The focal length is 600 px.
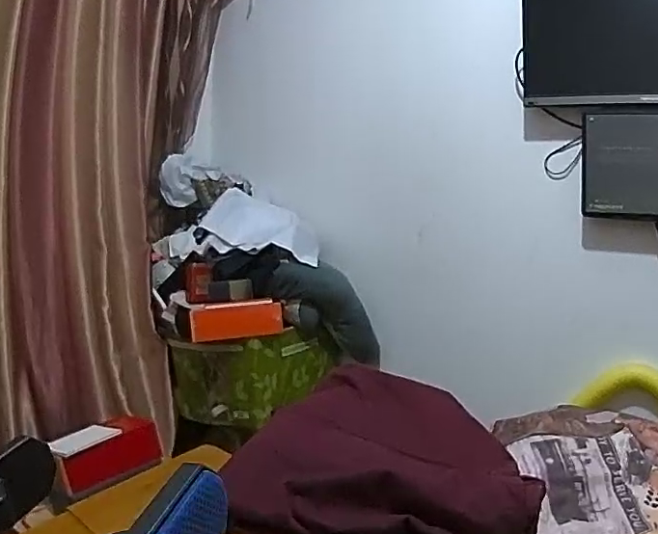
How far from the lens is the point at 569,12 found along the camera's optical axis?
57.47 inches

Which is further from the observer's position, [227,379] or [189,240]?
[189,240]

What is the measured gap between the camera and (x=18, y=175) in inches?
66.95

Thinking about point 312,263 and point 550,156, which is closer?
point 550,156

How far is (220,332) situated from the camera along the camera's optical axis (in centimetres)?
171.5

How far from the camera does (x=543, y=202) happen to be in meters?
1.626

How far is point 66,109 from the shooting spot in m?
1.813

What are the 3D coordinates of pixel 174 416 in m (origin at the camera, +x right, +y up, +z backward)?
(-0.548, -0.497, -1.956)

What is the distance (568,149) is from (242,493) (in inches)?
56.08

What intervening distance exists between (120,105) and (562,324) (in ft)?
5.401

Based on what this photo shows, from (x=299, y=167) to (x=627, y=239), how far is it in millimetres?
1175

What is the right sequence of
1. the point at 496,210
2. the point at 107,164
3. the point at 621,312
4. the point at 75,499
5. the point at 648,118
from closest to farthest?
the point at 75,499
the point at 648,118
the point at 621,312
the point at 496,210
the point at 107,164

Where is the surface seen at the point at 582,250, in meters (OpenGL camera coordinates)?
(0.710, 0.053, -1.569)

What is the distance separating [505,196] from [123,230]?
1.267m

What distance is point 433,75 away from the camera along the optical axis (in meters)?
1.804

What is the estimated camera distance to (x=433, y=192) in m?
1.835

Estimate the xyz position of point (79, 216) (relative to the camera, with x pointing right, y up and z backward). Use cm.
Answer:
(-84.0, 17.3, -185.7)

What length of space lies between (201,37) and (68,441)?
163.7 centimetres

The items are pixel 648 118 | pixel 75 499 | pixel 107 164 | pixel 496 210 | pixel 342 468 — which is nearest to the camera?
pixel 342 468

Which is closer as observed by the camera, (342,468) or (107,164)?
(342,468)

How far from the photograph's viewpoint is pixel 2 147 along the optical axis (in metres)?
1.614

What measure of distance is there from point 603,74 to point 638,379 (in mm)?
863

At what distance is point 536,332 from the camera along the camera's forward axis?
1669mm
